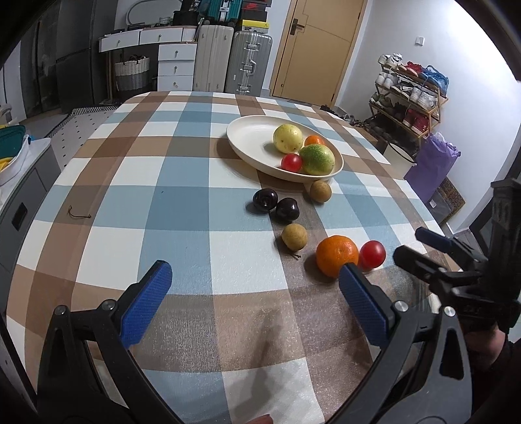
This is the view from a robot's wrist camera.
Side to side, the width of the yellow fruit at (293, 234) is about 2 cm.
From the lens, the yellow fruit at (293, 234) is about 18 cm away.
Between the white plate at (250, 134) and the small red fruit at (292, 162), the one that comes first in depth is the small red fruit.
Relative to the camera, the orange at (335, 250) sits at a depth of 16 cm.
